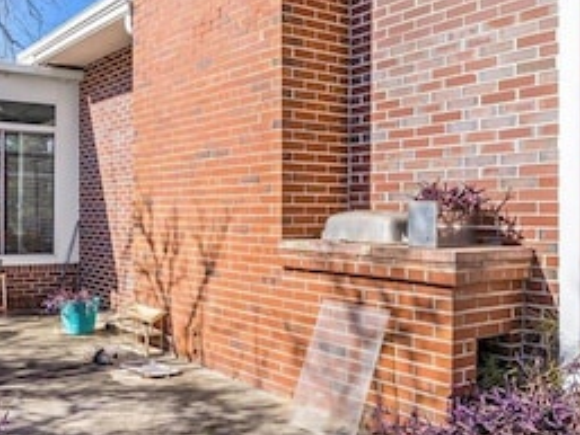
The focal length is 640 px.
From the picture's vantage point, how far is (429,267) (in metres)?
3.87

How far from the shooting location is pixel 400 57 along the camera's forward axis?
4.93 meters

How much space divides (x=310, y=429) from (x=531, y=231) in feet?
5.92

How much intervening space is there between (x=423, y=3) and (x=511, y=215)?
159cm

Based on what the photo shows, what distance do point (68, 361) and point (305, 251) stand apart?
8.43ft

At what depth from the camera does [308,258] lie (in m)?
4.60

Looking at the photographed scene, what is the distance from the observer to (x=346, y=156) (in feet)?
17.5

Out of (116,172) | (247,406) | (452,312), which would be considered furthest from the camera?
(116,172)

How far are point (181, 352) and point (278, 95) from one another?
8.53 ft

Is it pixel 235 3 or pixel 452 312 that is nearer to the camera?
pixel 452 312

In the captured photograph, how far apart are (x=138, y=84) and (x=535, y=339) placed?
14.1ft

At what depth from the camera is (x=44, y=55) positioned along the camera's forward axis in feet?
26.5

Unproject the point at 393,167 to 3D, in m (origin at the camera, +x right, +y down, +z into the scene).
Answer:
(0.70, -0.38, 5.00)

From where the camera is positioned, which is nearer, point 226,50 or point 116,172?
point 226,50

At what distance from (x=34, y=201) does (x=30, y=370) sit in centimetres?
361

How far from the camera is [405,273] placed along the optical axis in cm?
402

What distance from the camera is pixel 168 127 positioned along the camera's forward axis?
6.15 metres

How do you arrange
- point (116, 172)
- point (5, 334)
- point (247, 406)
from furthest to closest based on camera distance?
point (116, 172), point (5, 334), point (247, 406)

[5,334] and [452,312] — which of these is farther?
[5,334]

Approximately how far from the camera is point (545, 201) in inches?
165

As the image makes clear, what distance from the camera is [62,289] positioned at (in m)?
8.47

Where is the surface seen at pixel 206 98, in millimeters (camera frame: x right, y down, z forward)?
(-757, -1062, 5621)

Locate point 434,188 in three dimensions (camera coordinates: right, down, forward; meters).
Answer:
(0.86, -0.20, 4.43)
